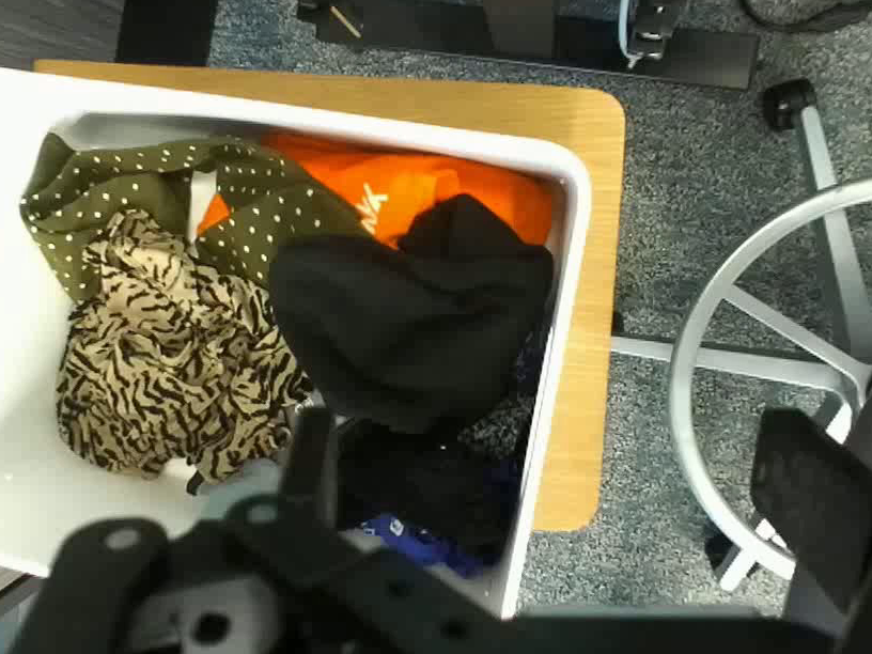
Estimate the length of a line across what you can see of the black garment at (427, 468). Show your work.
Actual size ≈ 6.1 cm
Opposite edges: (415, 523), (436, 435)
Size in the image = √((436 − 415)² + (523 − 435)²) = 90 px
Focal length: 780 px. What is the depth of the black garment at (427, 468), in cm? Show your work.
Distance from the camera = focal length × actual size ÷ size in the image = 780 × 6.1 ÷ 90 = 52.9 cm
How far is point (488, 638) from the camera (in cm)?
8.2
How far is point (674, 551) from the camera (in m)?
1.175
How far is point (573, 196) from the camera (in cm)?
38.8
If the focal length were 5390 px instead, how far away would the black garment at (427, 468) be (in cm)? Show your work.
Distance from the camera = focal length × actual size ÷ size in the image = 5390 × 6.1 ÷ 90 = 365.3 cm
